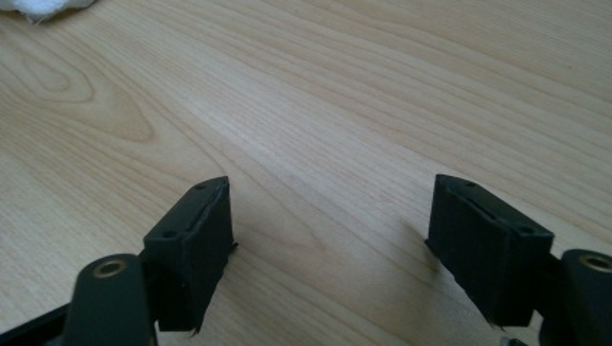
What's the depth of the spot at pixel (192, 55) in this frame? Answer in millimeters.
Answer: 152
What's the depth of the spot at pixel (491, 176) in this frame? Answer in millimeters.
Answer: 125
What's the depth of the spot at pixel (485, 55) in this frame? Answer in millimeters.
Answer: 159
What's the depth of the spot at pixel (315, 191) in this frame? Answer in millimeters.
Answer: 118
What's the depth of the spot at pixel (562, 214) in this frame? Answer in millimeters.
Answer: 118
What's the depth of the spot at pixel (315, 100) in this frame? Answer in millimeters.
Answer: 140
